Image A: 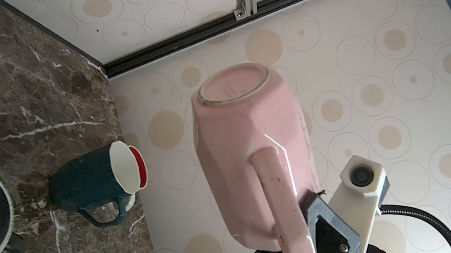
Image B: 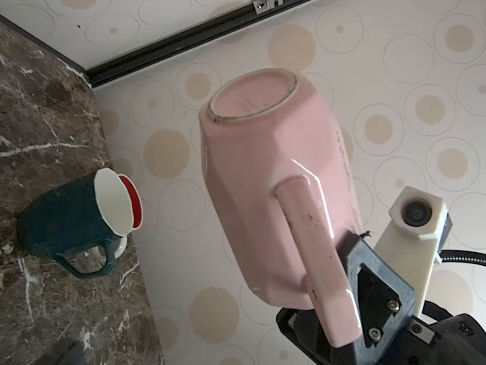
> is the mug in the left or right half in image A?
left
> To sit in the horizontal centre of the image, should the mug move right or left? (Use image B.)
right
